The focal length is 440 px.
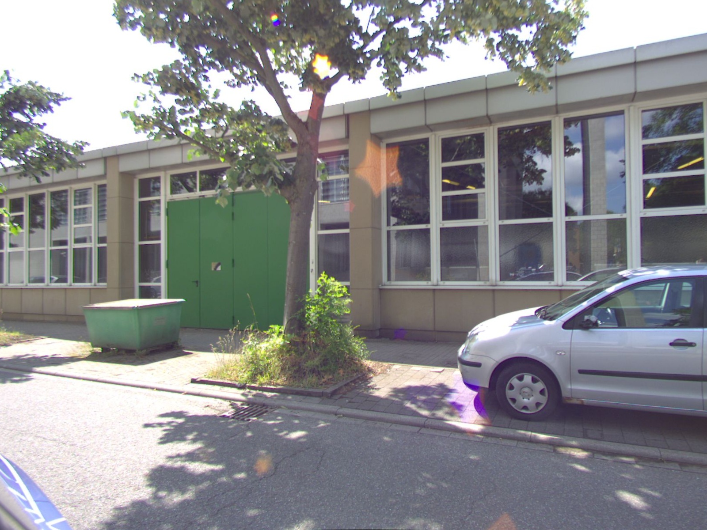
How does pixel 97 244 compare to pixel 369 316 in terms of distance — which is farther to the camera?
pixel 97 244

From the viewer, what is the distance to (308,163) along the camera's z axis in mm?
6416

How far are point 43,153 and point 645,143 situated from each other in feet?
41.1

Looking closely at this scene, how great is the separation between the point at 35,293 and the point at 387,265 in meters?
12.2

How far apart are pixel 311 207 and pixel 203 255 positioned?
20.5 ft

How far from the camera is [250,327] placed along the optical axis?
1096cm

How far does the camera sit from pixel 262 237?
10.8 meters

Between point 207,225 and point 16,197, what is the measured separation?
28.7ft

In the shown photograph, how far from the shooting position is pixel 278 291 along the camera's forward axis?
1062 centimetres

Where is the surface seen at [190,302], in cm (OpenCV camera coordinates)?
(-431, 98, 1185)

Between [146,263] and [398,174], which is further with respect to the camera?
[146,263]

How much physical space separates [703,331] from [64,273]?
18.8m

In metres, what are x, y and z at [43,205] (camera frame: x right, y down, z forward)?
(-12.53, -2.34, 18.31)

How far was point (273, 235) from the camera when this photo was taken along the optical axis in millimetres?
10679

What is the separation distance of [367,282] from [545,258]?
3432 millimetres

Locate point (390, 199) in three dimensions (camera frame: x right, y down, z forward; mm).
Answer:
(832, -1413, 9745)

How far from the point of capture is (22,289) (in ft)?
48.8

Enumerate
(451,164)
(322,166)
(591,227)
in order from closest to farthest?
(322,166), (591,227), (451,164)

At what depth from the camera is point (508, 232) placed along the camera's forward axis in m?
8.29

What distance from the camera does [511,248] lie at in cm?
826

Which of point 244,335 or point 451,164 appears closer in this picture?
point 451,164

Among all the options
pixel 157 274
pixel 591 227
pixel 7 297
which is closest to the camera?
pixel 591 227

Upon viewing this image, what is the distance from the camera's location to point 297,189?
6.34 m
